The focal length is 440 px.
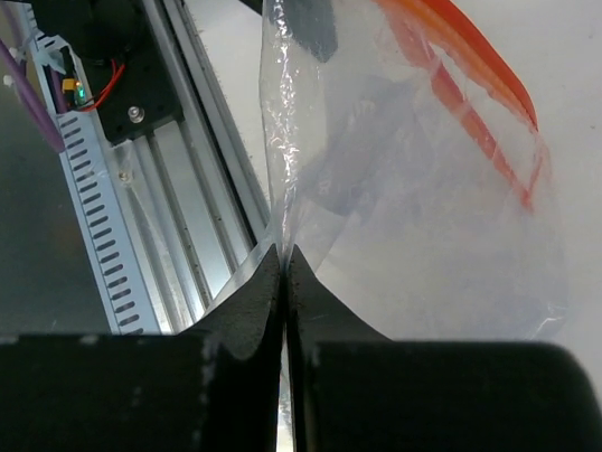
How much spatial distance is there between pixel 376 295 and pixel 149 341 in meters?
0.297

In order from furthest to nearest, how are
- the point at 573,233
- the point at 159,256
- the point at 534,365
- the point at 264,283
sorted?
the point at 159,256 → the point at 573,233 → the point at 264,283 → the point at 534,365

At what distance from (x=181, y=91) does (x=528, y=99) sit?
281 millimetres

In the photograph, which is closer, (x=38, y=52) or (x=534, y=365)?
(x=534, y=365)

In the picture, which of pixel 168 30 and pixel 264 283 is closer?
pixel 264 283

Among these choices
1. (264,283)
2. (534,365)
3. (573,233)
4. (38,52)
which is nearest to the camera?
(534,365)

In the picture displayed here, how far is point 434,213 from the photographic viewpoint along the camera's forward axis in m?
0.327

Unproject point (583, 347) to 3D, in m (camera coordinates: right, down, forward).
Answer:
(0.189, 0.081, 0.297)

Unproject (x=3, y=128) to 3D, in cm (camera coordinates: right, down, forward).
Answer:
(-29.1, -9.6, 41.4)

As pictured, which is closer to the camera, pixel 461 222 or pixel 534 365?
pixel 534 365

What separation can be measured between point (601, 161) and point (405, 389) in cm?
35.7

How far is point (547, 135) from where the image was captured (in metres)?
0.327

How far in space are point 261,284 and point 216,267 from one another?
0.251 m

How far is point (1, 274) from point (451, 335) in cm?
38.4

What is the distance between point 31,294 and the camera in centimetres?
37.2

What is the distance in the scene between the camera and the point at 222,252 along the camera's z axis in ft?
1.143

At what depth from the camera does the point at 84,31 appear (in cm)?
32.6

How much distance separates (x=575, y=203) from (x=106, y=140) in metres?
0.380

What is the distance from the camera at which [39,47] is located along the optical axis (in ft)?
1.364

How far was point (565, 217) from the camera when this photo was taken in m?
0.314

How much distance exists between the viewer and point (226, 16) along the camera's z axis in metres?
0.395

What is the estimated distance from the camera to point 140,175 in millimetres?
374

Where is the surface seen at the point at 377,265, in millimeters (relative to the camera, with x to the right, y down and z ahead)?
(56, 29, 325)
